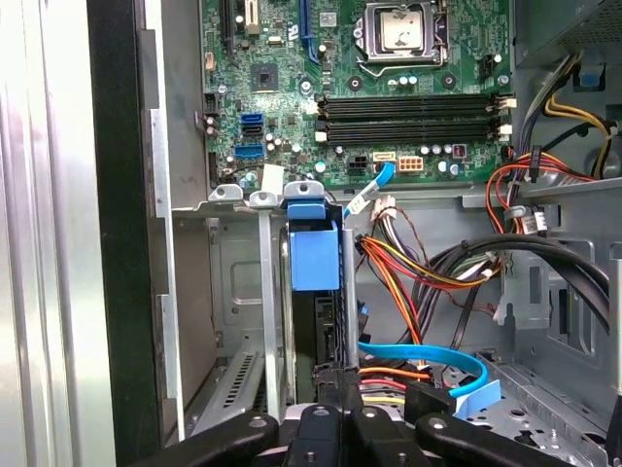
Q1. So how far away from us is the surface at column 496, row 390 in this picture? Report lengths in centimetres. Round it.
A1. 14 cm

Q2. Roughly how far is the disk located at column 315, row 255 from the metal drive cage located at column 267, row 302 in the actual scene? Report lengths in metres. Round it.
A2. 0.03 m

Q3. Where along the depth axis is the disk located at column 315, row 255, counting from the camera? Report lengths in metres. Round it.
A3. 0.17 m

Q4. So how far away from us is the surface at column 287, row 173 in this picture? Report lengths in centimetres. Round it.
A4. 32 cm

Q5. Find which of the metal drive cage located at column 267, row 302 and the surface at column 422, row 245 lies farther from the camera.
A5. The surface at column 422, row 245

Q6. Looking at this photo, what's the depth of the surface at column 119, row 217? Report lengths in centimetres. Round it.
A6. 16 cm

